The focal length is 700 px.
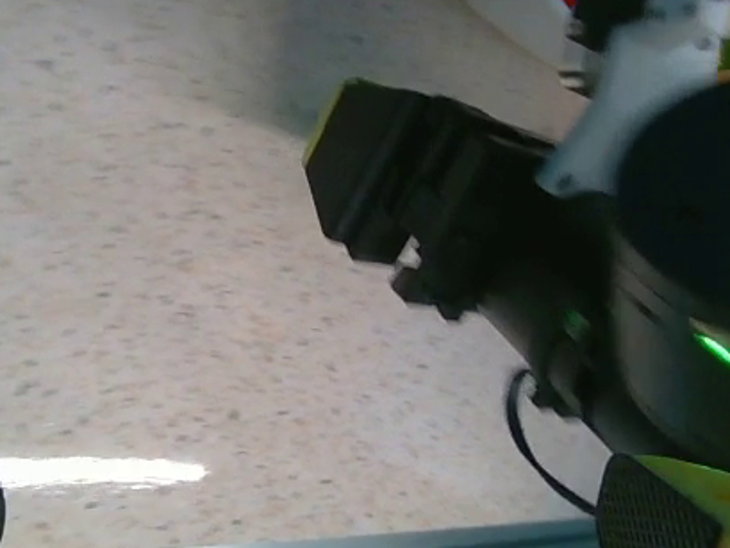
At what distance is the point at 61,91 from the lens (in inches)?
9.85

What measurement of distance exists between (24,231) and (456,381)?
26.7 cm

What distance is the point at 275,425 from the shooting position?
0.343 metres

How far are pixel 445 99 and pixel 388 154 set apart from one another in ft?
0.082

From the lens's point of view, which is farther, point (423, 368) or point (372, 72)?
point (423, 368)

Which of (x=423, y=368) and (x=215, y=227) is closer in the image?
(x=215, y=227)

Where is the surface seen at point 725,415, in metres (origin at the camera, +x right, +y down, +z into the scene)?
(0.065, 0.025, 0.135)

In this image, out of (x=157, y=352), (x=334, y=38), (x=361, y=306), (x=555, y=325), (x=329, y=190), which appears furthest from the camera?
(x=361, y=306)

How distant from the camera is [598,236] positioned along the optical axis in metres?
0.205

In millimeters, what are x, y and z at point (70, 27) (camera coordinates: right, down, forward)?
(-112, -94, 248)

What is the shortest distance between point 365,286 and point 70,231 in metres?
0.158

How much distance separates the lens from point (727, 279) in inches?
4.44

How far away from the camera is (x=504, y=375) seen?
0.458m

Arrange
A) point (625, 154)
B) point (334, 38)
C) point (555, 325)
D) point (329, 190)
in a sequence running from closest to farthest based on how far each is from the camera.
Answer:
1. point (625, 154)
2. point (555, 325)
3. point (329, 190)
4. point (334, 38)

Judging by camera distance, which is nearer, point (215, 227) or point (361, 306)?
point (215, 227)

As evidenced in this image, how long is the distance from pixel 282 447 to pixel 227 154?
0.485ft

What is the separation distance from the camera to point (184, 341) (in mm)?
303

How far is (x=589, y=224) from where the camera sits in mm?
207

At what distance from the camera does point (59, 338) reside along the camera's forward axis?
10.44 inches

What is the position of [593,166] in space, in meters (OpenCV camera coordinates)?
(0.066, -0.031, 0.209)

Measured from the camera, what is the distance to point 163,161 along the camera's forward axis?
0.927 feet

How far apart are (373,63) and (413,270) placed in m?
0.163
